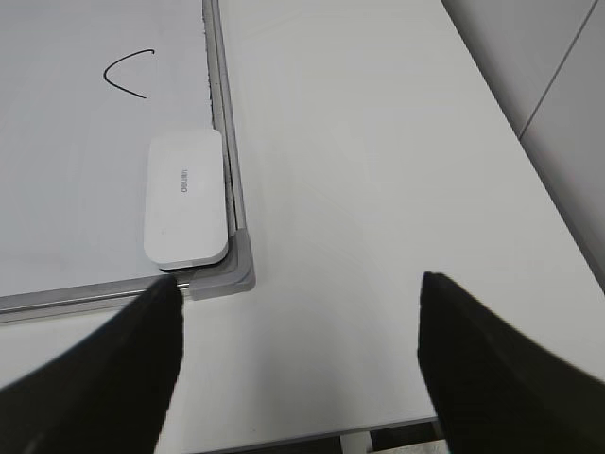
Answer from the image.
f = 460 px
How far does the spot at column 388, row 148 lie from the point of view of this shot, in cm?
44.2
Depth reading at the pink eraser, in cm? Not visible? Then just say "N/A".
N/A
